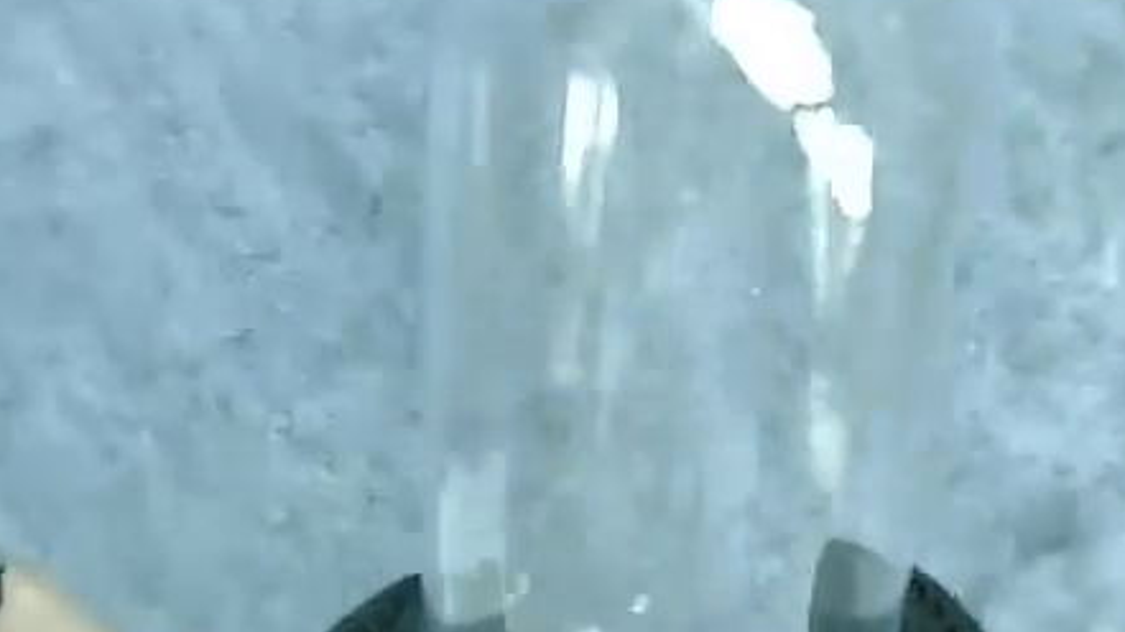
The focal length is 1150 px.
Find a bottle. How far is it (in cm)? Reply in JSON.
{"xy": [700, 133], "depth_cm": 13.7}
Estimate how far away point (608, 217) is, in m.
0.140
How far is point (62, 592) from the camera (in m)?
0.172
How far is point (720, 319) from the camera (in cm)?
14.2
